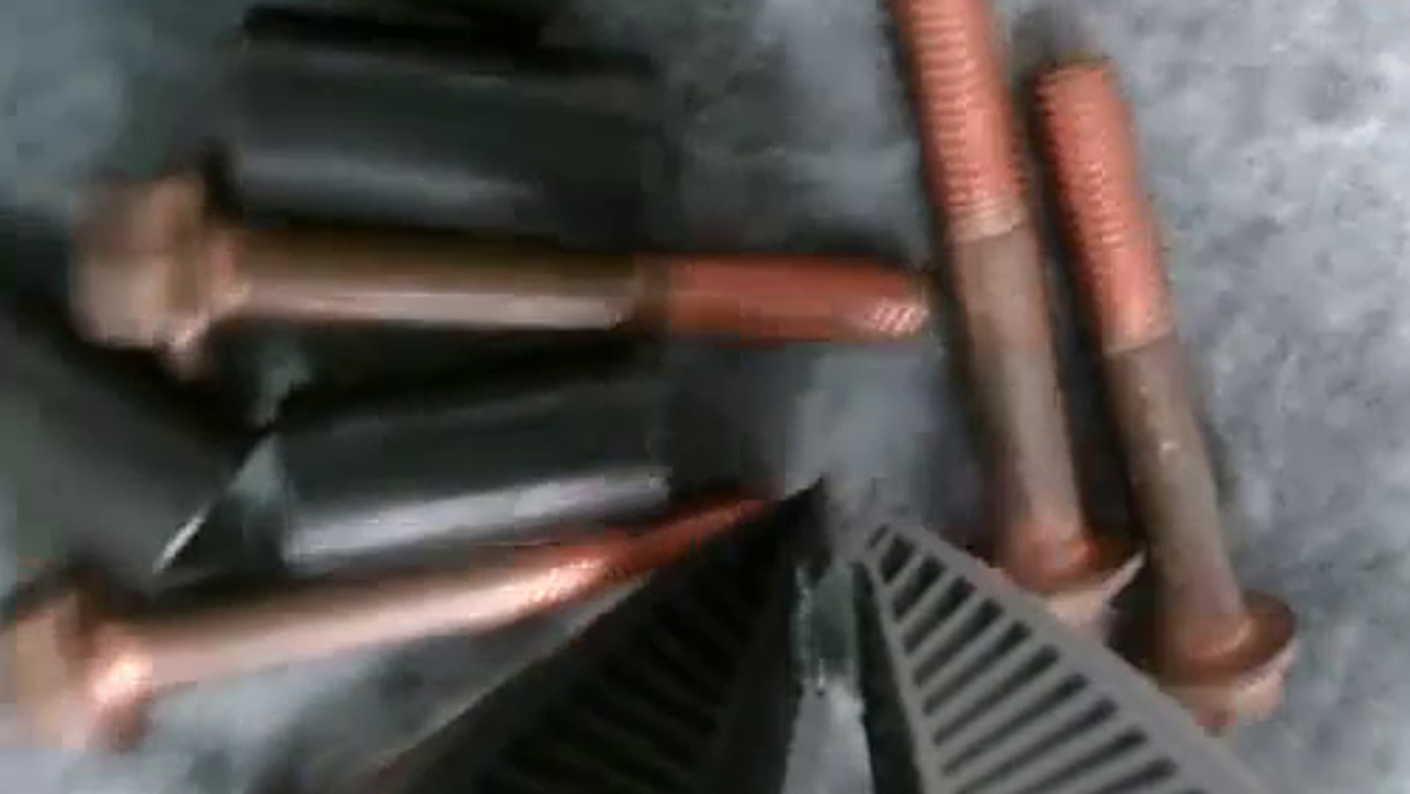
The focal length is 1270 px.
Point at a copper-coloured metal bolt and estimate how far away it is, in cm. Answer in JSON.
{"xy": [170, 269], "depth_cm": 10.7}
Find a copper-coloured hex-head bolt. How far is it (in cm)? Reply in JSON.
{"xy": [1224, 645], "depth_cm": 14.0}
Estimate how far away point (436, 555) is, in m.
0.12
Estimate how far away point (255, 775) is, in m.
0.14
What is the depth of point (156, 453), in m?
0.11
